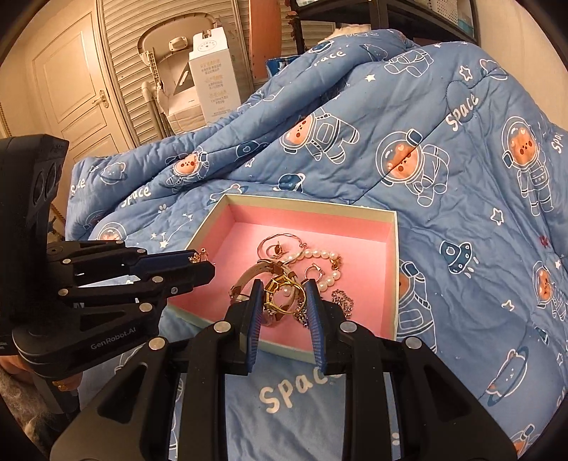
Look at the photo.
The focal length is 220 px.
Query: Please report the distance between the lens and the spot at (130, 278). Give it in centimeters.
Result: ~19.3 cm
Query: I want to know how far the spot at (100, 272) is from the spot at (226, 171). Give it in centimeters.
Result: ~27.8 cm
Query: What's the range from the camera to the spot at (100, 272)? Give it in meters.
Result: ~0.111 m
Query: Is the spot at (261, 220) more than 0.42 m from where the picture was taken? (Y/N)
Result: N
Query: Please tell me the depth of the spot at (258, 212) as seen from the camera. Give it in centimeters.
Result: ~26.4 cm
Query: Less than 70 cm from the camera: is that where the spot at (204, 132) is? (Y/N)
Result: Y
